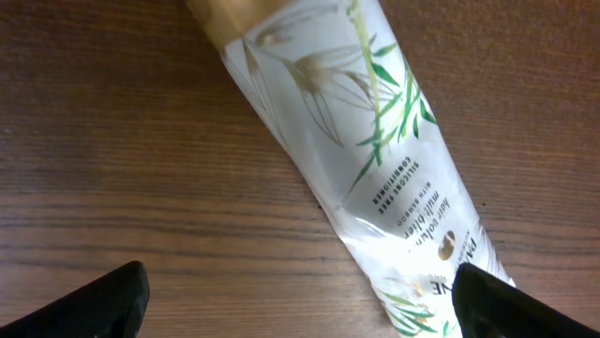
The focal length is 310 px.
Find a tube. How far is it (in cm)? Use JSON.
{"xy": [315, 61], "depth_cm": 8.5}
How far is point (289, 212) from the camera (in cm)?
14.1
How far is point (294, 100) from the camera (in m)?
0.091
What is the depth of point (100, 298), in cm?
7.1
